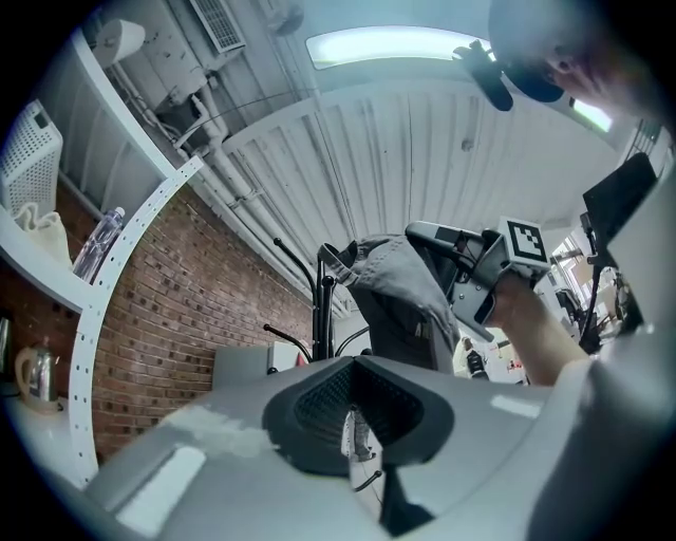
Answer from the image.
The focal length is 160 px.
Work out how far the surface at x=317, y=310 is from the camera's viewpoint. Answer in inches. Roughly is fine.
roughly 16 in
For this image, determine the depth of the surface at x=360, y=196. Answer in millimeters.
roughly 1550 mm
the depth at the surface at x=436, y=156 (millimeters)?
roughly 1165 mm
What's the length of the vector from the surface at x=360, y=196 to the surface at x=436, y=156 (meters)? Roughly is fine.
roughly 0.84 m
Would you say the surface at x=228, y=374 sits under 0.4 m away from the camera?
no
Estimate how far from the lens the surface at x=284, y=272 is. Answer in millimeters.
roughly 2002 mm
